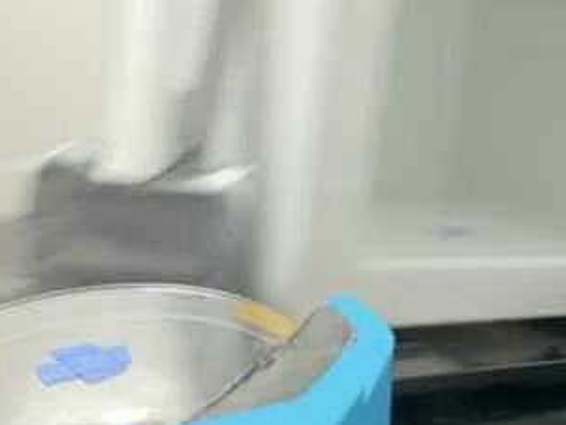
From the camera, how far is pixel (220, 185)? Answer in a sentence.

Measured from the camera, pixel (220, 185) is 0.379 m away.

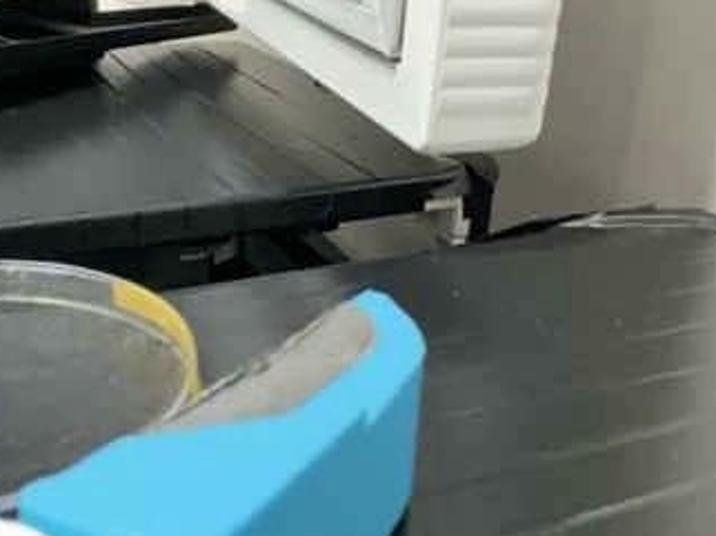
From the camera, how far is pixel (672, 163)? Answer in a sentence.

Measured from the camera, pixel (672, 163) is 0.355 m away.

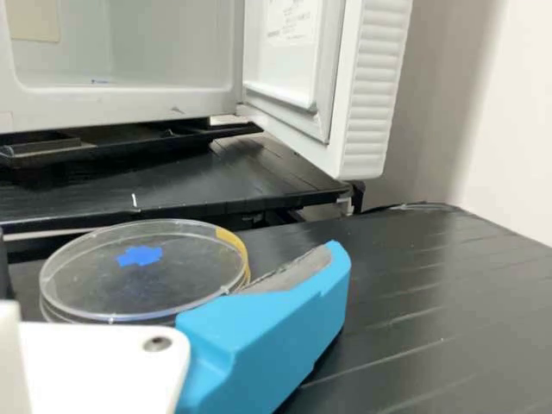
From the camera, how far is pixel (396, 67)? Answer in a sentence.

Measured from the camera, pixel (396, 67) is 0.241 m away.

